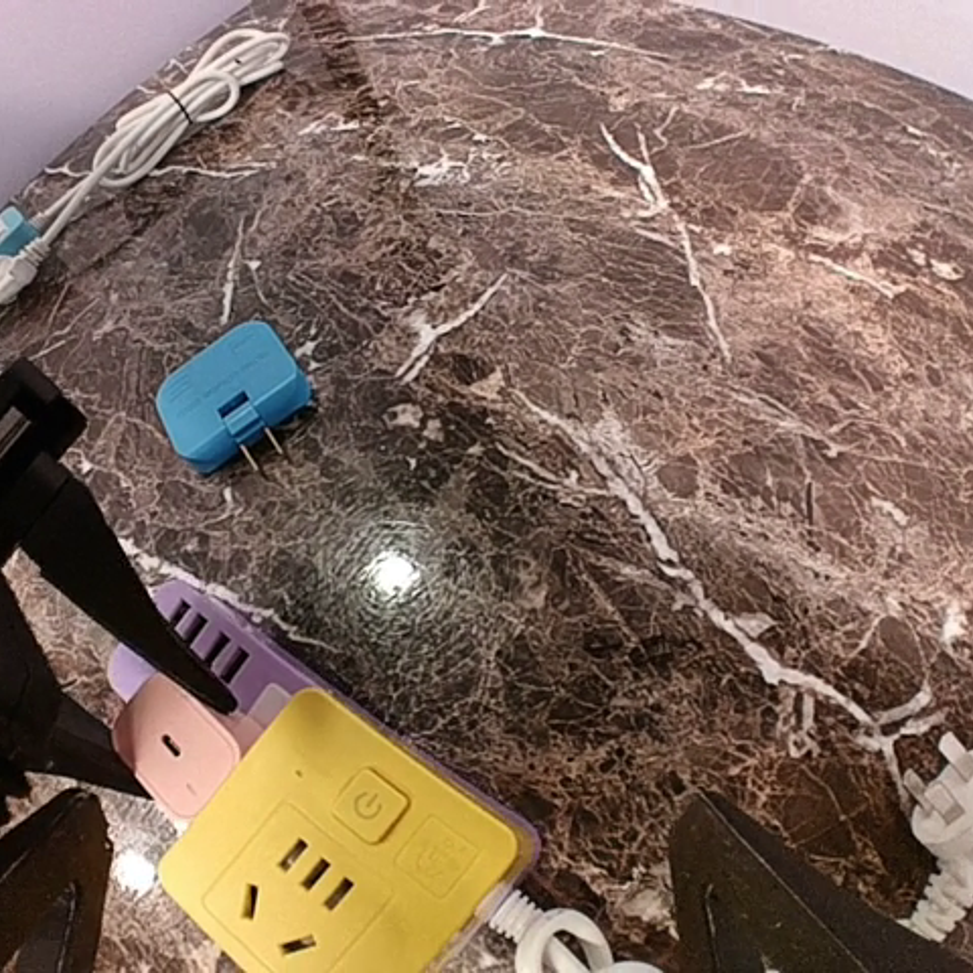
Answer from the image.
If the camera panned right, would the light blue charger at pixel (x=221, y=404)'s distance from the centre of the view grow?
yes
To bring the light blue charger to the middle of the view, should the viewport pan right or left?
left
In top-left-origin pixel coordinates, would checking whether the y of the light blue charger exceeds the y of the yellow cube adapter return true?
no
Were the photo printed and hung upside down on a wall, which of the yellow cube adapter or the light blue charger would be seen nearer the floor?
the light blue charger
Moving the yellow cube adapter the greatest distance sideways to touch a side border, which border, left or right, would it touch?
right
